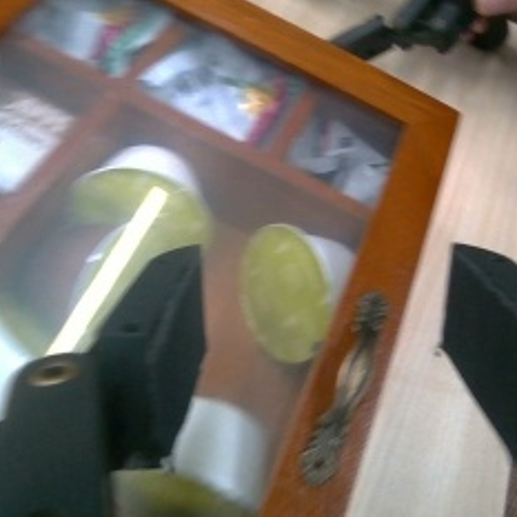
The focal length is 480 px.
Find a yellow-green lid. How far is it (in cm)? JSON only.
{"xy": [287, 291], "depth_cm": 17.0}
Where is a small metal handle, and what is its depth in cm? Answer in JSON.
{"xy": [345, 389], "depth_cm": 14.5}
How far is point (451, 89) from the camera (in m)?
0.33
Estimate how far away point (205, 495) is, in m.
0.13
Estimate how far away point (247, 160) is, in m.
0.19
